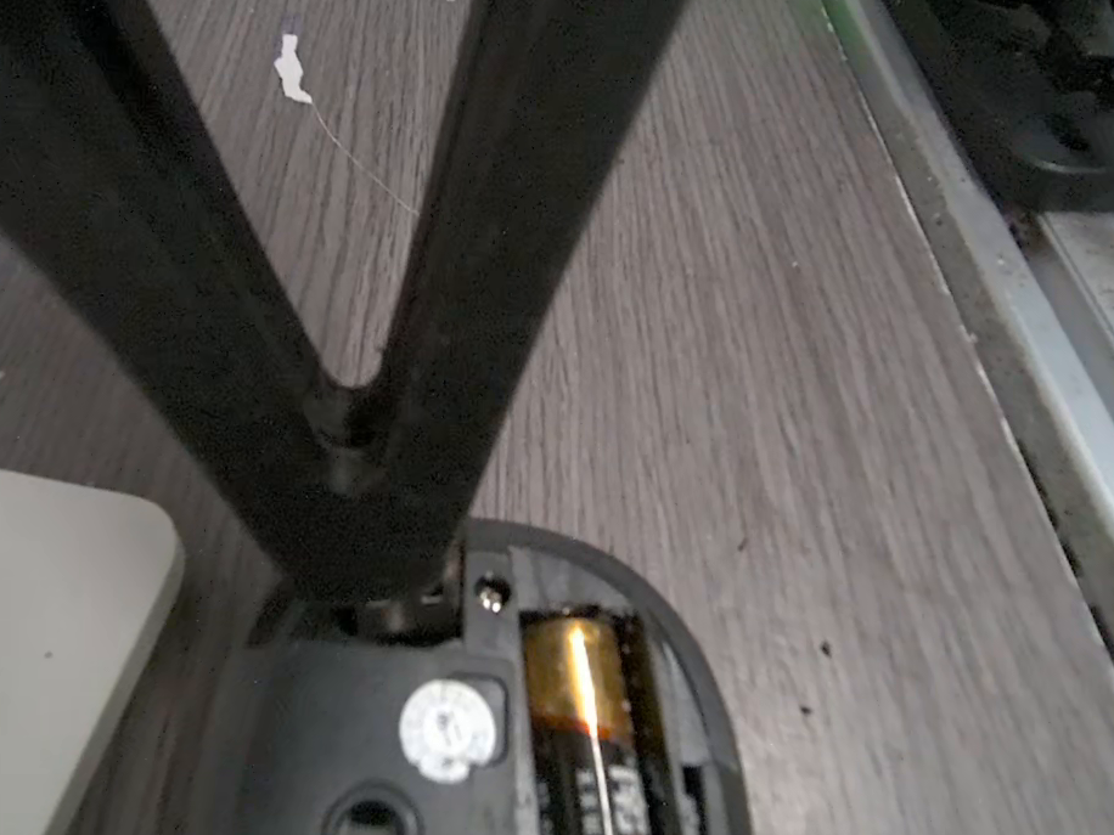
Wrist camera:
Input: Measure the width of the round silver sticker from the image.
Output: 0.4 inches.
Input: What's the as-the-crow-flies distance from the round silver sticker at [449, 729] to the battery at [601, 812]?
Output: 0.7 inches.
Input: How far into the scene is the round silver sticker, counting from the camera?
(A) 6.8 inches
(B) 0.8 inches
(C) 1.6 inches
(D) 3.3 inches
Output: D
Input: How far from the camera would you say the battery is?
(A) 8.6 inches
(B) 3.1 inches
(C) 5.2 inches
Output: B
